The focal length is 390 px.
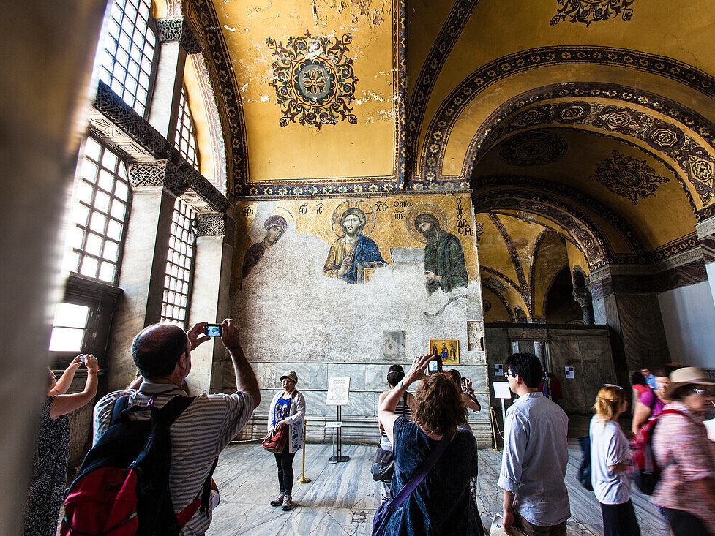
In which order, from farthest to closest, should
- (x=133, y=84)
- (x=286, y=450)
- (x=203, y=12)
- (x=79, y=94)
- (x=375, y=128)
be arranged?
(x=375, y=128) > (x=203, y=12) > (x=133, y=84) > (x=286, y=450) > (x=79, y=94)

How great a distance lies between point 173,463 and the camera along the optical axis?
5.00ft

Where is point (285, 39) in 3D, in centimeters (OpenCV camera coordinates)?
(-149, -478, 823)

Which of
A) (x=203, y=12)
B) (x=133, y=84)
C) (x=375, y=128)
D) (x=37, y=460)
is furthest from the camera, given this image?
(x=375, y=128)

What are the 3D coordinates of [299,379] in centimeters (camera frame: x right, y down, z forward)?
(-121, 234, 832)

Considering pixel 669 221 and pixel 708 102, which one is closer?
pixel 708 102

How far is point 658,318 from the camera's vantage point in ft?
40.5

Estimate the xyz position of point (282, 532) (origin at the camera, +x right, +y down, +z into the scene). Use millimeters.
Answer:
(-740, 2612, 3897)

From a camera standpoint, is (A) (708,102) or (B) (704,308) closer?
(A) (708,102)

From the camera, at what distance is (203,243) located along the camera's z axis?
28.9 feet

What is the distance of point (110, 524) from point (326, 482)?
4685 mm

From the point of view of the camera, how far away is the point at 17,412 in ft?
0.84

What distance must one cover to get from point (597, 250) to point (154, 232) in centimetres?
1359

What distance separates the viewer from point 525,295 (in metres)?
19.0

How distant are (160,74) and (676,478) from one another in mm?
8218

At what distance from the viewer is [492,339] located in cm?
1247

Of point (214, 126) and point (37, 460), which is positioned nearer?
point (37, 460)

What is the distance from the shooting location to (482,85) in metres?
9.23

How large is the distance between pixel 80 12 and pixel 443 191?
30.6ft

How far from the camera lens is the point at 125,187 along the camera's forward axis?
6314mm

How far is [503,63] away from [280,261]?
6.95 meters

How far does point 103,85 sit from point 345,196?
5231mm

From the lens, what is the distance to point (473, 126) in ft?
30.3
